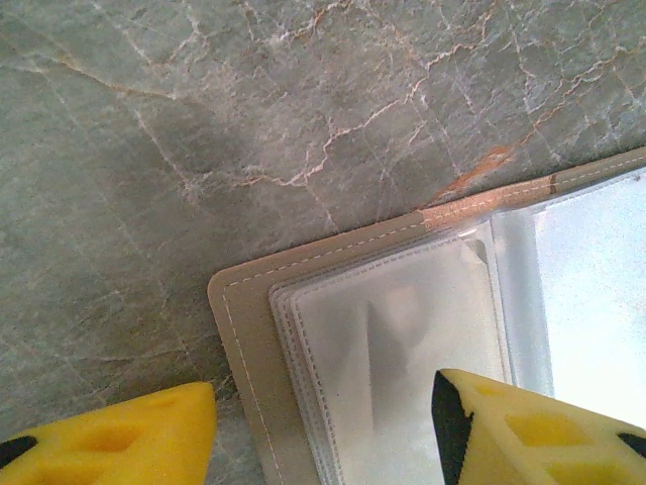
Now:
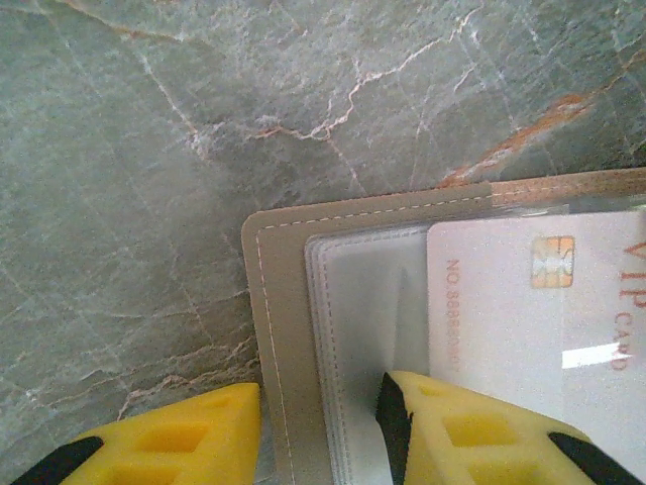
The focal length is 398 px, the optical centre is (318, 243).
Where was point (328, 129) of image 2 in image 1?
[306, 177]
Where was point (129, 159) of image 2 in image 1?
[122, 206]
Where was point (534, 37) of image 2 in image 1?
[468, 101]
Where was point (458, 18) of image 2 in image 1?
[410, 85]
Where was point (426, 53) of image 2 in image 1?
[386, 112]
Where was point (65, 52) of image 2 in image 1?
[59, 107]
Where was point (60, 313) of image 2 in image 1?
[44, 361]
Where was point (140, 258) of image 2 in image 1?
[131, 300]
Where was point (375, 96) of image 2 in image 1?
[346, 148]
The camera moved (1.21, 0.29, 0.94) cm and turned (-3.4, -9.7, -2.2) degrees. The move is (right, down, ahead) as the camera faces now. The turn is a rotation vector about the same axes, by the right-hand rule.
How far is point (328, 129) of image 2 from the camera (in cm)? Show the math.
Same point in image 1: (306, 177)
Lens distortion: small
Without the rotation = (306, 177) rotated by (3.4, 9.7, 2.2) degrees = (377, 153)
Shift in x = 377 - 328 = 49 px
Pixels from centre = 377 - 318 = 59 px
Depth = (focal length × move right - pixels from centre × move ahead) / shift = (398 × 1.21 - 59 × 0.94) / 49 = (481.58 - 55.46) / 49 = 426.12 / 49 = 8.7 cm
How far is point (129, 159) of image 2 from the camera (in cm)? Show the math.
Same point in image 1: (122, 206)
Lens distortion: small
Without the rotation = (122, 206) rotated by (3.4, 9.7, 2.2) degrees = (201, 179)
Shift in x = 201 - 129 = 72 px
Pixels from centre = 201 - 318 = -117 px
Depth = (focal length × move right - pixels from centre × move ahead) / shift = (398 × 1.21 - (-117) × 0.94) / 72 = (481.58 - (-109.98)) / 72 = 591.56 / 72 = 8.2 cm
